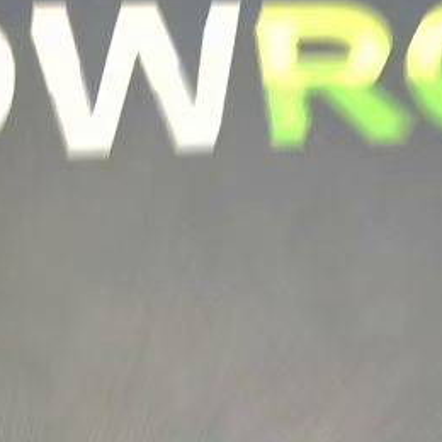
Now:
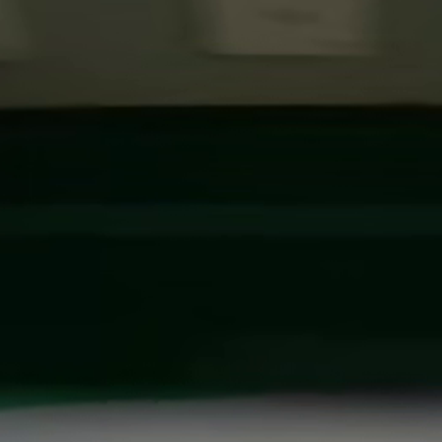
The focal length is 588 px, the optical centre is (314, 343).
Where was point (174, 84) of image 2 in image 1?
out of view
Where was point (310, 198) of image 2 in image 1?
out of view
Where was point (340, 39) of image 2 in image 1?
out of view
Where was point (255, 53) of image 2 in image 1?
out of view
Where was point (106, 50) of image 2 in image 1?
out of view
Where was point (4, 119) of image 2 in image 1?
out of view
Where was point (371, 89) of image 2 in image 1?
out of view
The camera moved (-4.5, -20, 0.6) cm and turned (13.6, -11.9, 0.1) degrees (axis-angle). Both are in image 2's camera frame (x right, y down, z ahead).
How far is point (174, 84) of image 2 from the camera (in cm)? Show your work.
Match in image 1: out of view, so can't triangulate
Depth by eye ~ 36.8 cm
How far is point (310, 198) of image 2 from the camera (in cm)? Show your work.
Match in image 1: out of view, so can't triangulate
Depth by eye ~ 33.3 cm
